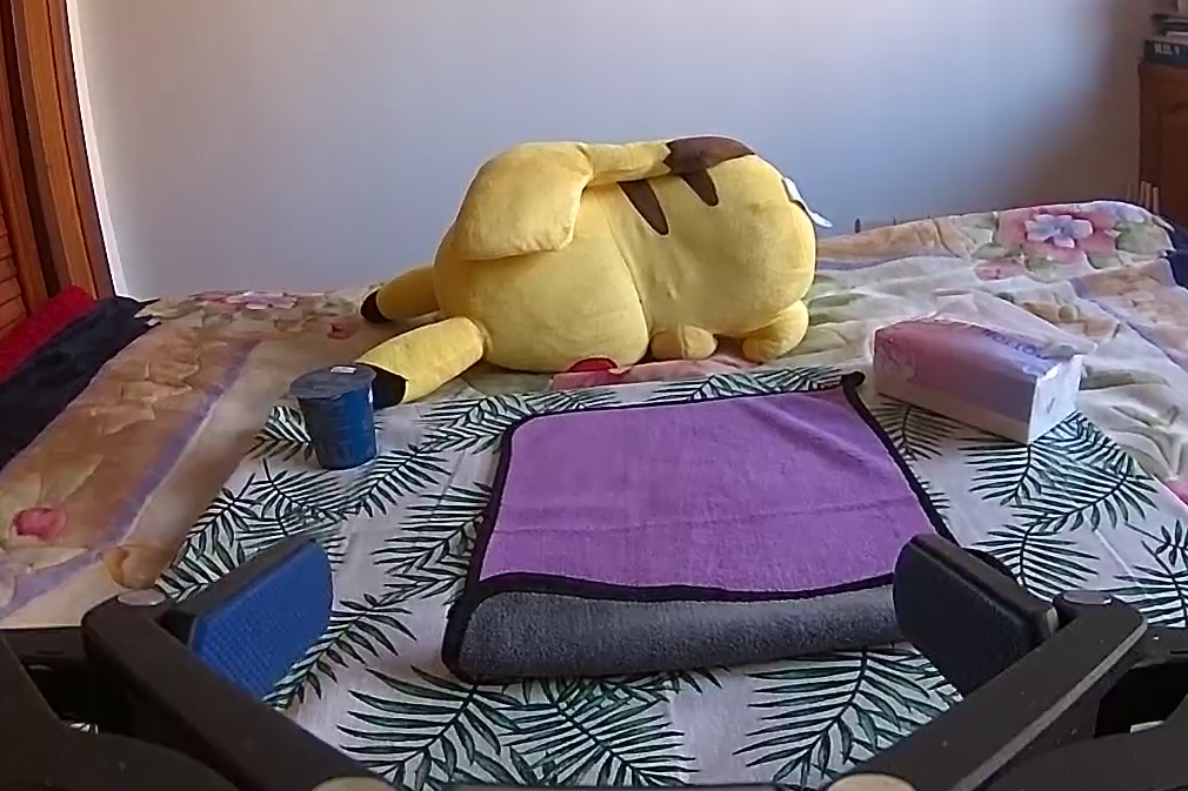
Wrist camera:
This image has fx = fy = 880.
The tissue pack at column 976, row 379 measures eight centimetres across.
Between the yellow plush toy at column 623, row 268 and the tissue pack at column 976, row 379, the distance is thirty-six centimetres.
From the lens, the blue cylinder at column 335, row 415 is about sixty-four centimetres away.
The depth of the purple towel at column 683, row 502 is fifty-seven centimetres.
